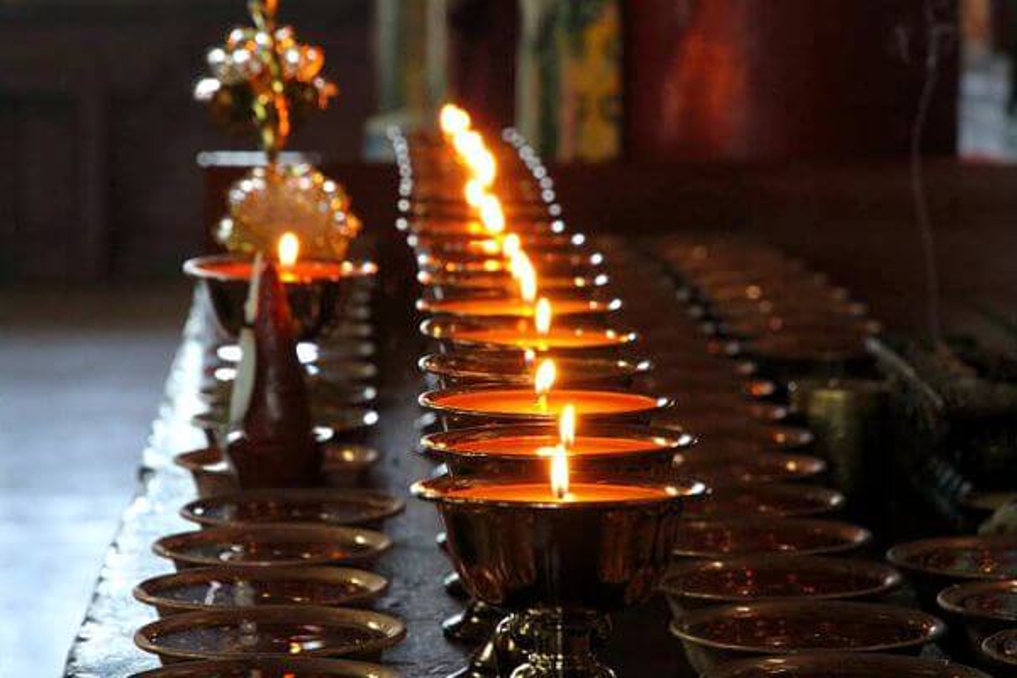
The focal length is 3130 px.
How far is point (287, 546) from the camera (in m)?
3.019
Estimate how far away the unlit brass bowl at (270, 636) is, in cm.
254.8
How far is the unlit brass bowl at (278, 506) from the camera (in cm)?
329.8
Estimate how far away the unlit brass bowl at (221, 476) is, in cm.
370.6
